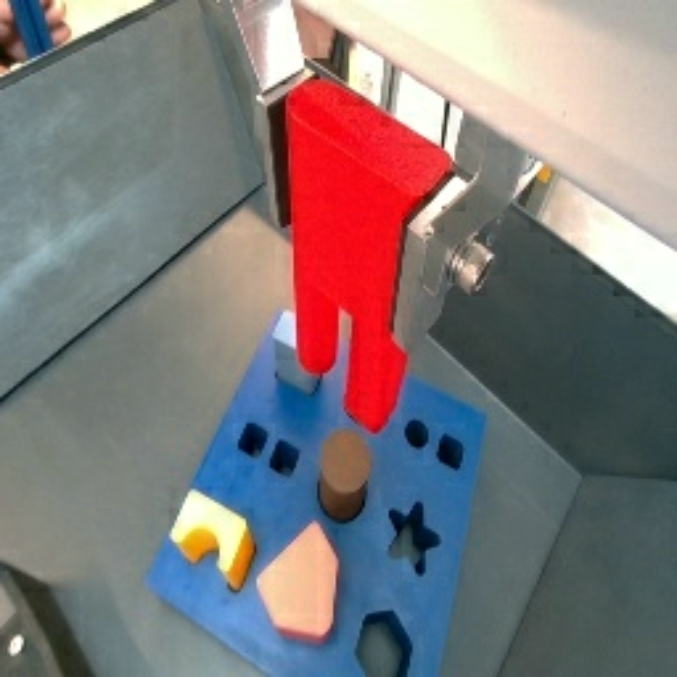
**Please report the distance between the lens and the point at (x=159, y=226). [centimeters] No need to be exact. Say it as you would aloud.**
Fifty-two centimetres

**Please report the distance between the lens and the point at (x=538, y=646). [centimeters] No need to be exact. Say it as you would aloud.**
Thirty-four centimetres

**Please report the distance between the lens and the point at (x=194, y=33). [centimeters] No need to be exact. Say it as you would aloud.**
Fifty-five centimetres

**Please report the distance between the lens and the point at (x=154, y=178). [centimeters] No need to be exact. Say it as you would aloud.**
Fifty-two centimetres

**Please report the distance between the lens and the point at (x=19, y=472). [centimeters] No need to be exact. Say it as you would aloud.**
Forty-one centimetres

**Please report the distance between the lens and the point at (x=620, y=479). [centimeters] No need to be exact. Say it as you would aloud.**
Thirty-nine centimetres

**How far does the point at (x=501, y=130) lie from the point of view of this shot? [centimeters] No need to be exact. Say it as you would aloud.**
Seven centimetres

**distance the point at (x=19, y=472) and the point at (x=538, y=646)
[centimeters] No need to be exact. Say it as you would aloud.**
Fifty centimetres

